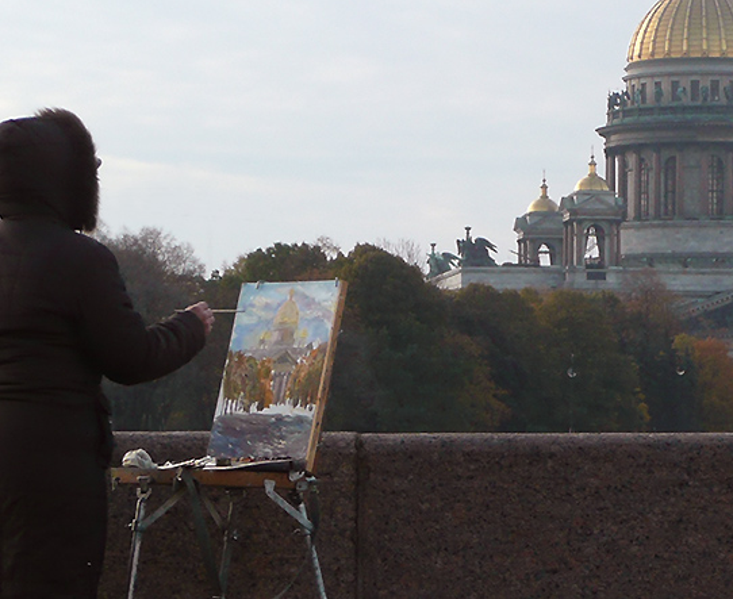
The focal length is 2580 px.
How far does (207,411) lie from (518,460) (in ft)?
185

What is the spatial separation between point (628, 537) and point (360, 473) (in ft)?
2.99

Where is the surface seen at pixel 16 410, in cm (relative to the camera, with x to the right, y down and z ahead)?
(-105, 33, 776)

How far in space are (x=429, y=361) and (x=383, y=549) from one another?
66180 mm

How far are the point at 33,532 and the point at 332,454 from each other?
1205 mm

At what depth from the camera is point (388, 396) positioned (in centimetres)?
7292

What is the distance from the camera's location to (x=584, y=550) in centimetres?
852

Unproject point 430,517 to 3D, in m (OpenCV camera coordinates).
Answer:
(0.21, 0.72, 8.55)

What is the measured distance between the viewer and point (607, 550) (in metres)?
8.52

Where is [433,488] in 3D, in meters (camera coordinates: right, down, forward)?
(0.22, 0.63, 8.54)

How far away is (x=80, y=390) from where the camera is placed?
7828 mm

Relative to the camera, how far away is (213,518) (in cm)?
839

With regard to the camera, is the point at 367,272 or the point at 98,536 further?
the point at 367,272

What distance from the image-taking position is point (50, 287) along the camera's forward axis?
306 inches

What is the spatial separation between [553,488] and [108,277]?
1.71 m

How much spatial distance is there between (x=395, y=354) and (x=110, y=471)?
6538 centimetres

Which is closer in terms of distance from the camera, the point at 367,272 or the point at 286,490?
the point at 286,490

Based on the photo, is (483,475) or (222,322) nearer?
(483,475)

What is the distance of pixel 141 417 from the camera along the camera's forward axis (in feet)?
227

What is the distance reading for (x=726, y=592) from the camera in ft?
27.9

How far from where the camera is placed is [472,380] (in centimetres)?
7754
